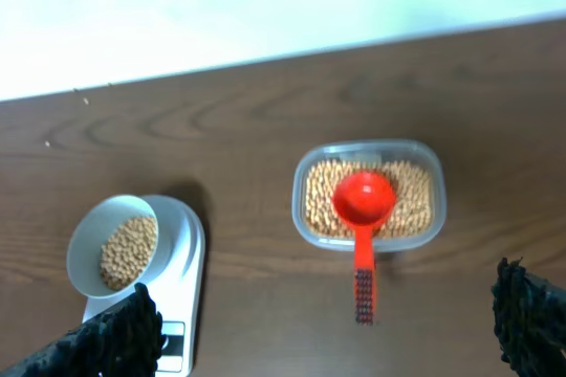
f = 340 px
[request] The red spoon, left or right of the fingertips, and how much? Answer in a sentence.
[reply] The arm's lateral step to align the jaws with the red spoon is 52 mm right.
[request] Depth of the red spoon from the viewer? Answer in a sentence.
[reply] The red spoon sits 376 mm from the camera.
[request] lateral delta fingertips to the bowl seen at (x=123, y=207)
Answer in a sentence.
[reply] The left/right displacement of the bowl seen at (x=123, y=207) relative to the tool tip is 240 mm left.
[request] Report the distance the bowl seen at (x=123, y=207) lies ahead of the fingertips along the gripper's heading. Answer in a sentence.
[reply] The forward distance from the fingertips along the approach axis to the bowl seen at (x=123, y=207) is 299 mm.
